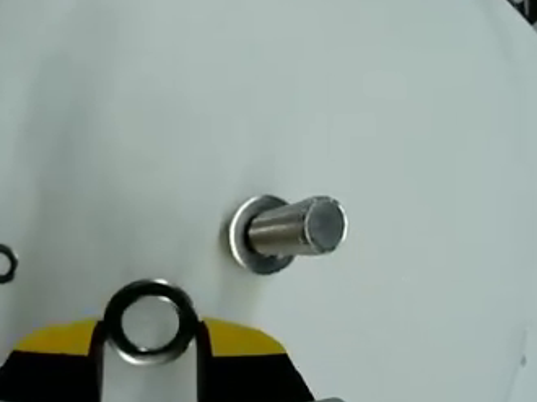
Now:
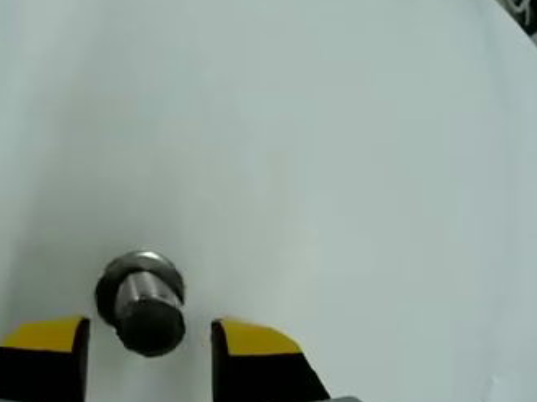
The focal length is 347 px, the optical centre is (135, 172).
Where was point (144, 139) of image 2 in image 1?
[241, 113]
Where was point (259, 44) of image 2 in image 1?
[320, 34]
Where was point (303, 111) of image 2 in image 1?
[361, 90]
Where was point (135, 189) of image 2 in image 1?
[240, 157]
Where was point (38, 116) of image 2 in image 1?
[143, 93]
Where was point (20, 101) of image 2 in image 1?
[123, 80]
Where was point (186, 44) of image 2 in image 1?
[264, 33]
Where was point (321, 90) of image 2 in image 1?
[372, 73]
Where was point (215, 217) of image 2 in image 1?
[306, 179]
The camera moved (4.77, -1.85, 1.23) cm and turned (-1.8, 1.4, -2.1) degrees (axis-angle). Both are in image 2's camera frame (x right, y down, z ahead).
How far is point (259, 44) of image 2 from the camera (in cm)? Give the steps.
Match in image 1: (320, 34)
Lens distortion: too large to triangulate
Depth by eye: about 17.0 cm
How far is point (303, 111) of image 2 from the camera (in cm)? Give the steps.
Match in image 1: (361, 90)
Lens distortion: too large to triangulate
Depth by eye: about 16.4 cm
